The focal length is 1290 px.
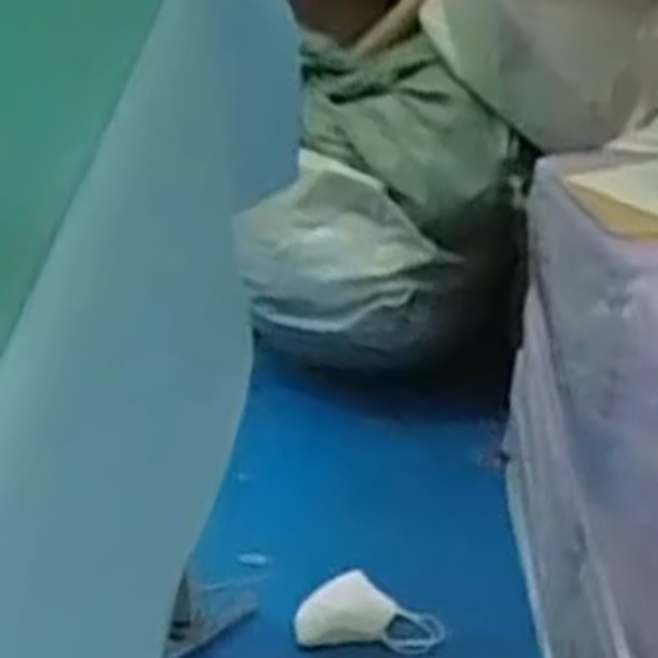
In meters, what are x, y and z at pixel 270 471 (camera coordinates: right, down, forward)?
(-0.074, 0.184, 1.660)

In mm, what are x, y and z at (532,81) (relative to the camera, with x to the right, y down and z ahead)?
(237, -286, 1515)

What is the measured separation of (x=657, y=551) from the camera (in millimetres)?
981

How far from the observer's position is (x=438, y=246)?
5.272 ft

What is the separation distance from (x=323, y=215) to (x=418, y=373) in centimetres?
28.9

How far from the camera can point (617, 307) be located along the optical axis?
115.8cm

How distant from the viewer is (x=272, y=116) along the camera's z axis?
1275mm

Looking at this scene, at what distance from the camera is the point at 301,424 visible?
169.6cm

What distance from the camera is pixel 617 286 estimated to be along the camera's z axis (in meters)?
1.18

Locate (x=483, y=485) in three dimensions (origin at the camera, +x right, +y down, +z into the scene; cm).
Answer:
(20.1, 20.3, 165.7)

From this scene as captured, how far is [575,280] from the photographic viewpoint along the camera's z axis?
1.22m

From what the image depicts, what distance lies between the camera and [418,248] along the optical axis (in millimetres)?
1614

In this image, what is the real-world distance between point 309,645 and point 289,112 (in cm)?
57.2

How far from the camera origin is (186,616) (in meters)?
1.40
